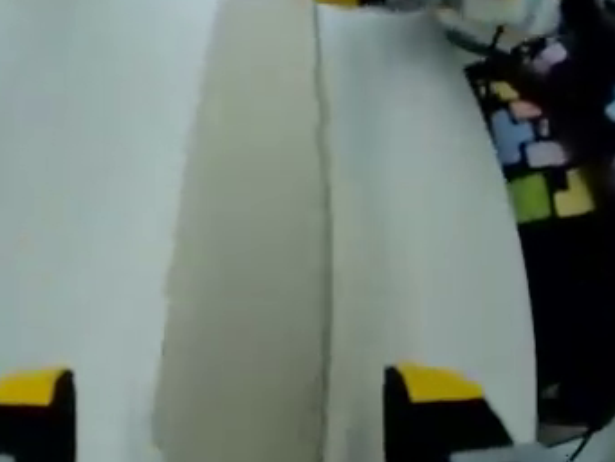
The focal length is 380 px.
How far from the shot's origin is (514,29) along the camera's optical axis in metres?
0.200

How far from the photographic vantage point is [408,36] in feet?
0.972

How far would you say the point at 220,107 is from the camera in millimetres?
145

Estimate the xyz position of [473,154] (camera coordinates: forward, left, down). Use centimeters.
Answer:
(24.8, -12.1, -5.2)

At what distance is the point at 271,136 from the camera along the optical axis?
0.137m

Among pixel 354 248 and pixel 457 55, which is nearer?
pixel 354 248

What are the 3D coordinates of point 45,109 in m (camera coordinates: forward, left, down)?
(0.225, 0.195, -0.092)

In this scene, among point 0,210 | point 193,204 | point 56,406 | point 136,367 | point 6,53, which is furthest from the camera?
point 6,53

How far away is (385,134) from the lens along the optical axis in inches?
9.65

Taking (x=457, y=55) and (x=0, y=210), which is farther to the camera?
(x=457, y=55)

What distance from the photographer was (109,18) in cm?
27.4

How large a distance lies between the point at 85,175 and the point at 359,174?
17.3 cm

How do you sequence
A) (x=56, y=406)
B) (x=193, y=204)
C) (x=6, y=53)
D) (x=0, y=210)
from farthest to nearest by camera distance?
(x=6, y=53) → (x=0, y=210) → (x=193, y=204) → (x=56, y=406)

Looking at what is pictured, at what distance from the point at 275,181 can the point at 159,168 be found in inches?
4.63

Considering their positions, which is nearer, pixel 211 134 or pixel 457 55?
pixel 211 134

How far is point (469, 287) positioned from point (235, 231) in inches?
5.93

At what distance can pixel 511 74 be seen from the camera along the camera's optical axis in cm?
32.0

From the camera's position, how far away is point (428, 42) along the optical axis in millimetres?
297

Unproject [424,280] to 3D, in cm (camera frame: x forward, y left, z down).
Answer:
(20.7, -6.7, 2.8)

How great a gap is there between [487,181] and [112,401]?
0.265m

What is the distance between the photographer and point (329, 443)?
16.7 centimetres

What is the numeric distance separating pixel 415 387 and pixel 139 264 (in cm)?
15.5

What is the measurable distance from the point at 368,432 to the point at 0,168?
0.290m
